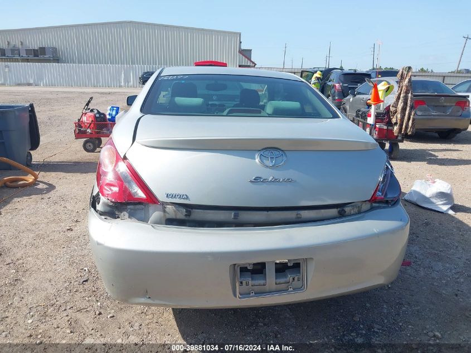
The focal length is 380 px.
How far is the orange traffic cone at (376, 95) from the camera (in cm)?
667.4
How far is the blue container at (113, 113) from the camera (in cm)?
791.4
